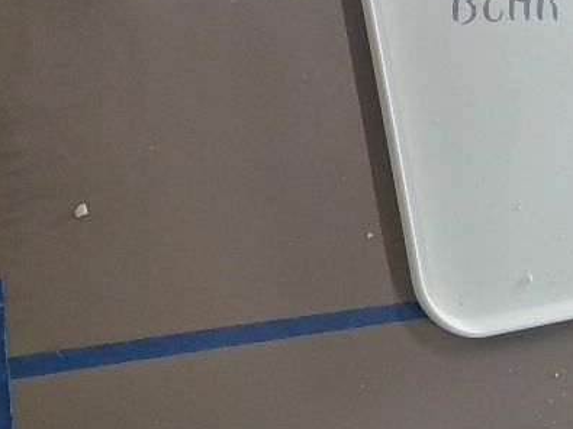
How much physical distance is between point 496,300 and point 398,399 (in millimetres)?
80

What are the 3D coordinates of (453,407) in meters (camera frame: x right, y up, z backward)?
(0.088, -0.102, -0.355)

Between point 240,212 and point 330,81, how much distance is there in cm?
8.9

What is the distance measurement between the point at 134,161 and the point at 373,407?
0.171 m

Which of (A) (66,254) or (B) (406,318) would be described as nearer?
(A) (66,254)

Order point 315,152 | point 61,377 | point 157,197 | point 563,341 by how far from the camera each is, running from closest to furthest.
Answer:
1. point 61,377
2. point 157,197
3. point 315,152
4. point 563,341

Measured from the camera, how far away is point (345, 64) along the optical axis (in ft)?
1.211

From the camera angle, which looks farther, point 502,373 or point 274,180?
point 502,373

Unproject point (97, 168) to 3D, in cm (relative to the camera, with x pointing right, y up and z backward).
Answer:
(-8.9, 2.2, -31.9)

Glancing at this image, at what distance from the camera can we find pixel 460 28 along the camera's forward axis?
0.395 metres

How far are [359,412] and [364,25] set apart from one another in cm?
20.9

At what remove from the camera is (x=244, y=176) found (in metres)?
0.340

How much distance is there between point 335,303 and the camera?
1.129 feet

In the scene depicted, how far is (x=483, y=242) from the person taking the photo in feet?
1.234

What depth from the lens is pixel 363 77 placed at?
0.371 metres

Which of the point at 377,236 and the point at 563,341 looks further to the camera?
the point at 563,341

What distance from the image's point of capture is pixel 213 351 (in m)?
0.321

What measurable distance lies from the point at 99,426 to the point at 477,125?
258 millimetres

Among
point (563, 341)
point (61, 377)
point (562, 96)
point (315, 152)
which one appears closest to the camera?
point (61, 377)

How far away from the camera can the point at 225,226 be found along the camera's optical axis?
333mm

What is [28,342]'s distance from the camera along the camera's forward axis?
0.297 m

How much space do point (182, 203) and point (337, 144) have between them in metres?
0.090

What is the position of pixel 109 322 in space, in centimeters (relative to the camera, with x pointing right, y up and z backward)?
(-8.1, -4.9, -30.9)
